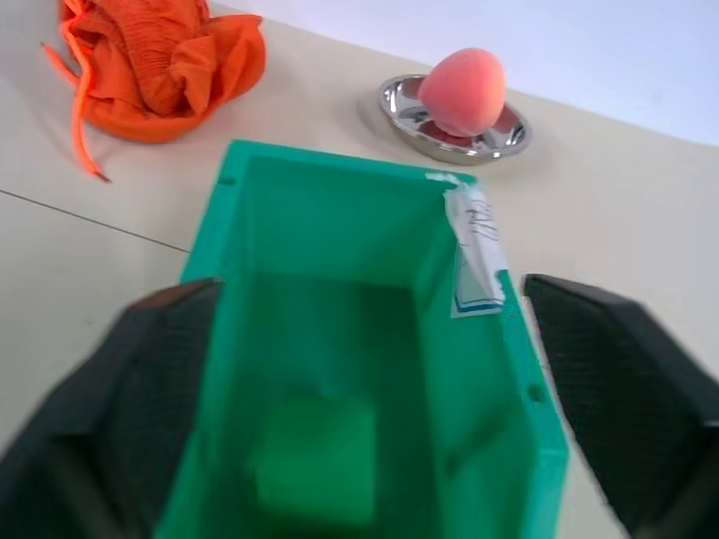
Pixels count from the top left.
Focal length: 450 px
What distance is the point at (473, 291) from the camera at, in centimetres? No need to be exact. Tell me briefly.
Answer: That's 19 cm.
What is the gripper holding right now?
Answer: The gripper's jaws are spread apart and don't appear to be holding anything.
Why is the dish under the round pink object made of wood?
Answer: It isn't wood; it looks like shiny metal.
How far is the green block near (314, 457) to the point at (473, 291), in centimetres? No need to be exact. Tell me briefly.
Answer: About 9 cm apart.
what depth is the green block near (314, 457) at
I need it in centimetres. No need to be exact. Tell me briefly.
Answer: 17 cm, roughly.
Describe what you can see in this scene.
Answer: A green open bin with a green block inside sits on a pale surface. Behind it are a crumpled orange cloth item with a cord and a pink, peach-like object on a small dish. Dark, blurry gripper jaws show at the left and right.
